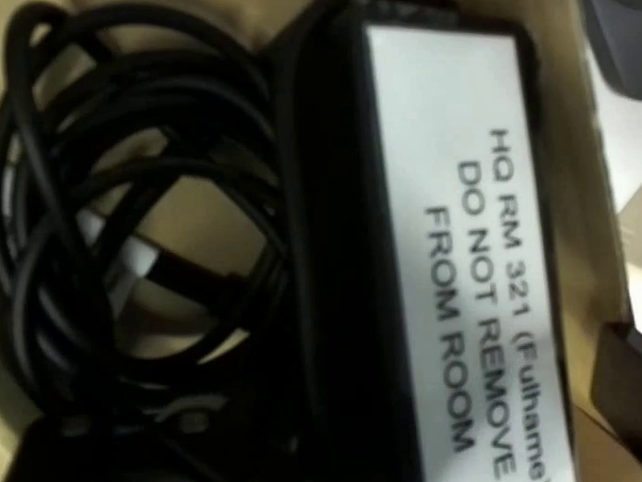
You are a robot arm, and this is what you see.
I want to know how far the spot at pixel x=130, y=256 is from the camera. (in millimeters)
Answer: ~143 mm
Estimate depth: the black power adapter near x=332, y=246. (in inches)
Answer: ~4.5 in
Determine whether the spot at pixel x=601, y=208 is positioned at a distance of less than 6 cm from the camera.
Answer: No
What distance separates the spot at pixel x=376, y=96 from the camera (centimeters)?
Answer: ~11.4 cm
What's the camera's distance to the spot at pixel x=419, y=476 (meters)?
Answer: ~0.112 m
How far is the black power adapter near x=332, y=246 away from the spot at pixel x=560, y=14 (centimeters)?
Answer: ~6.2 cm
